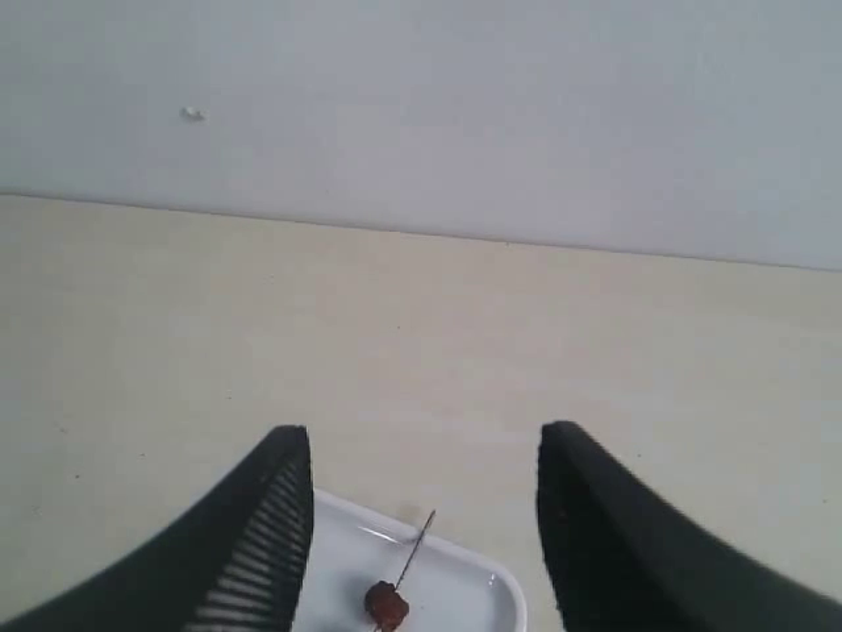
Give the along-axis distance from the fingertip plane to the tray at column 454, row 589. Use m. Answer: 0.216
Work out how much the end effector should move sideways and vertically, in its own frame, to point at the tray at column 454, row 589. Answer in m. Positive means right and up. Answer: [+0.023, -0.243]
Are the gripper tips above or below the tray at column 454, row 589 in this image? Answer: above
